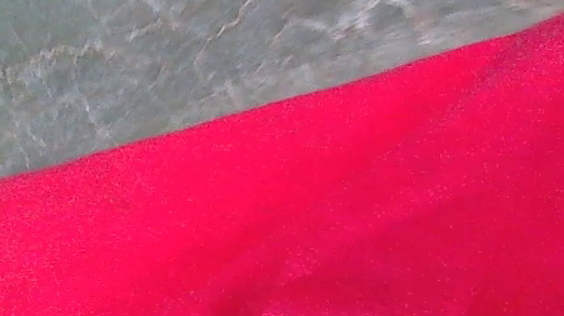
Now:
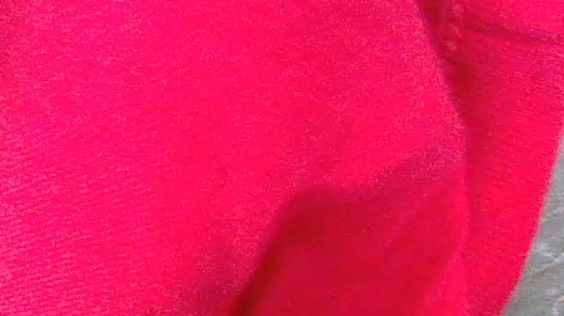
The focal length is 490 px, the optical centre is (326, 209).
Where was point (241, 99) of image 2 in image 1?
out of view
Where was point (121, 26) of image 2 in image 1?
out of view
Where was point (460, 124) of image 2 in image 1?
out of view
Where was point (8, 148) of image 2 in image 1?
out of view
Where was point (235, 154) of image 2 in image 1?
out of view
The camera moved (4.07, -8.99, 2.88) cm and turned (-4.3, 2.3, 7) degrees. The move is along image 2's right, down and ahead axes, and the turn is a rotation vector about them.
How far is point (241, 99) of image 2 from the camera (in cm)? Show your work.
Same point in image 1: out of view, so can't triangulate
Depth ≈ 8.4 cm
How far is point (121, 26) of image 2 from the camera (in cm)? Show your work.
Same point in image 1: out of view, so can't triangulate
Depth ≈ 8.4 cm
